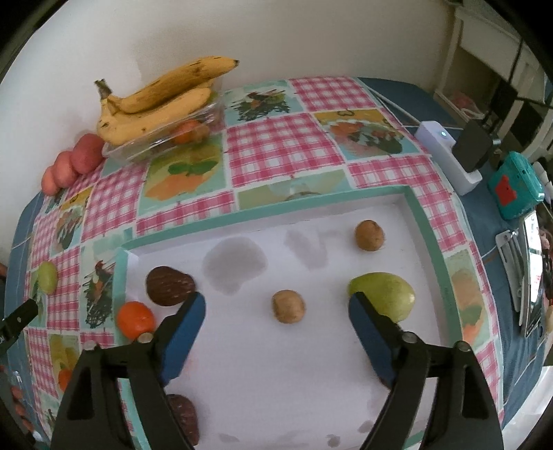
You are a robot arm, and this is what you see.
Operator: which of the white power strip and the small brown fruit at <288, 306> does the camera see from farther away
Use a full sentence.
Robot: Of the pair the white power strip and the small brown fruit at <288, 306>, the one farther out is the white power strip.
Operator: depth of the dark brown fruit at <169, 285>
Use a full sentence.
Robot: From the lens, the dark brown fruit at <169, 285> is about 0.152 m away.
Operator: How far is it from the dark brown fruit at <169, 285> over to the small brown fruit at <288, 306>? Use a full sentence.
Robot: From the dark brown fruit at <169, 285> to the small brown fruit at <288, 306> it is 0.095 m.
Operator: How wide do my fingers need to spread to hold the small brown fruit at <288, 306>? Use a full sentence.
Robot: The true width of the small brown fruit at <288, 306> is 0.024 m.
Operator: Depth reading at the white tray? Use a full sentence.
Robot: The white tray lies at roughly 0.174 m from the camera.
